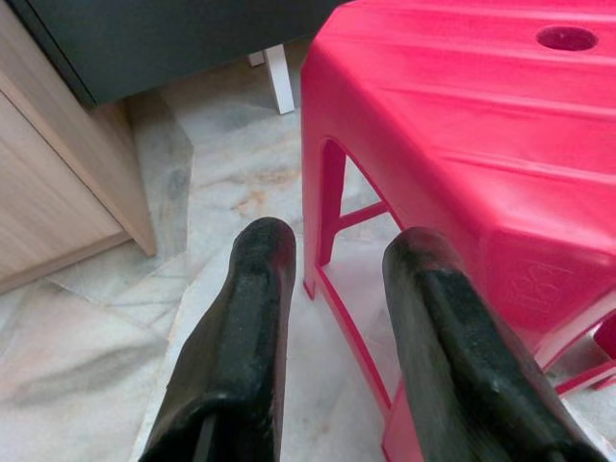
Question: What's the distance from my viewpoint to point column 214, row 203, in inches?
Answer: 31.9 inches

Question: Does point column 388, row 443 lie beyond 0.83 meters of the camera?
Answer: no

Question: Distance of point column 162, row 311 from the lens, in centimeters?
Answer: 67.8 centimeters

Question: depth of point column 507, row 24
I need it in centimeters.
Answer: 26.5 centimeters

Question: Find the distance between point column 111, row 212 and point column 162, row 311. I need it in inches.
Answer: 7.4 inches

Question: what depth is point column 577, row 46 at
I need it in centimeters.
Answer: 24.1 centimeters

